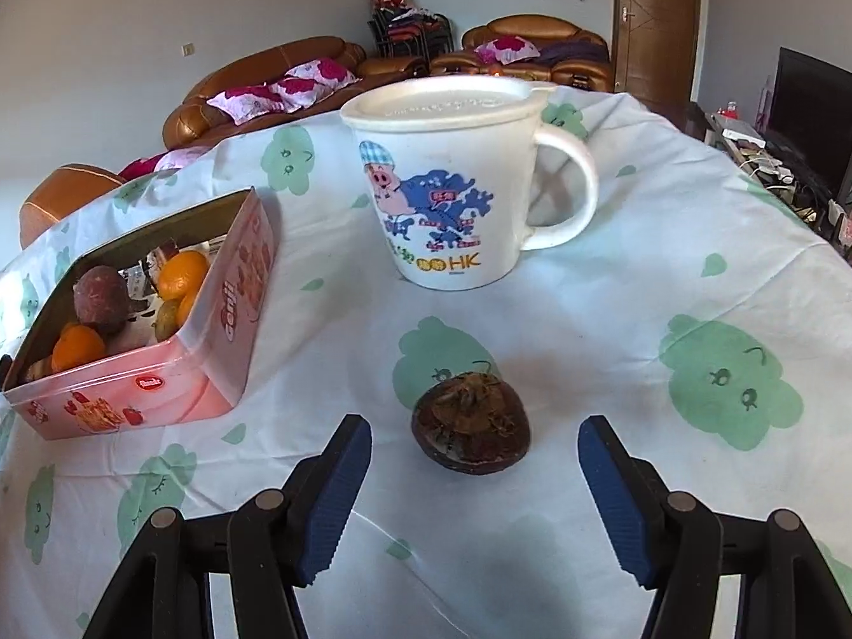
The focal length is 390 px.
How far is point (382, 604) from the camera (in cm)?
9.9
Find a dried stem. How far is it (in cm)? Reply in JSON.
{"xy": [472, 426], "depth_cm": 12.6}
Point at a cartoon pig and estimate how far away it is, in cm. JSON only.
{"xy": [385, 184], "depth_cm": 16.5}
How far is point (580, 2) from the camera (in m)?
2.823
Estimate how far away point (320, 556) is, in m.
0.066
